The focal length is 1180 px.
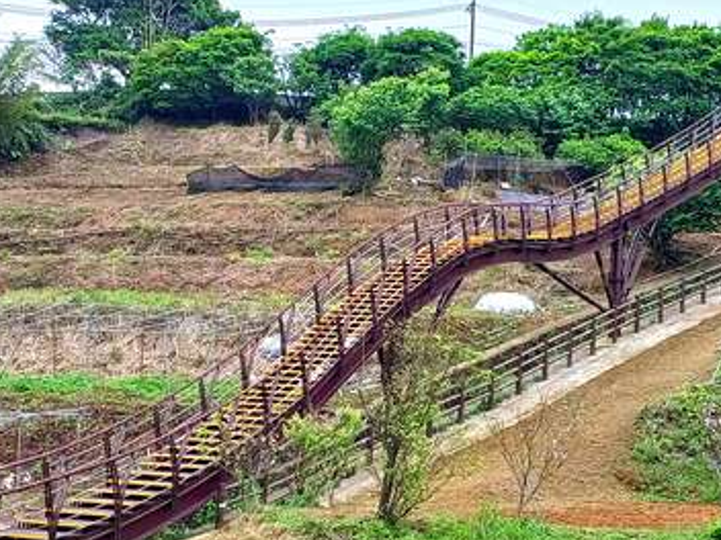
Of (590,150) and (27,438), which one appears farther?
(590,150)

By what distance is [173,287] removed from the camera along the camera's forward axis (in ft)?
134

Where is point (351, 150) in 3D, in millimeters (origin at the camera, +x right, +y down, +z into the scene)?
(-311, -4810, 48077)

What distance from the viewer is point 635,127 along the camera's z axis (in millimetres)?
50378

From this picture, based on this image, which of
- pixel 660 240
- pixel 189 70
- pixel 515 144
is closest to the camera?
pixel 660 240

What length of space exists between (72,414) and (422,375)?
41.0 ft

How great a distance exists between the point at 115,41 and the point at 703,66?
42.7m

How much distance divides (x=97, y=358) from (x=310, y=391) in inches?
557

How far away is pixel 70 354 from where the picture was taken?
33396 mm

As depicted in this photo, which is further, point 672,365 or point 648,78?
point 648,78

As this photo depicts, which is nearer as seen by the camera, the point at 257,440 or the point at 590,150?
the point at 257,440

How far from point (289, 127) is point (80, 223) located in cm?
1288

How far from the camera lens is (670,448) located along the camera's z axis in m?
21.0

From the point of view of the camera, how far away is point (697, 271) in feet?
124

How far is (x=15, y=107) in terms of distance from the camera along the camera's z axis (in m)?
61.4

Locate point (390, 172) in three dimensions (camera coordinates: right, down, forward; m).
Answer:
(1.29, -4.03, 49.54)

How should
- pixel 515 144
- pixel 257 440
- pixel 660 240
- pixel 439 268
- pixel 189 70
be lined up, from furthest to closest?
pixel 189 70
pixel 515 144
pixel 660 240
pixel 439 268
pixel 257 440

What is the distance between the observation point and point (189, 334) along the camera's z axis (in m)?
33.1

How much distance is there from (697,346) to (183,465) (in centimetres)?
1292

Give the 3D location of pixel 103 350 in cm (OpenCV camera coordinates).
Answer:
(-706, 226, 3321)

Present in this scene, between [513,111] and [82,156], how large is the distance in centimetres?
2622

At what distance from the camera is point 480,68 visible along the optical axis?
2230 inches

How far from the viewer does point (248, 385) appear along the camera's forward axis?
69.1 ft
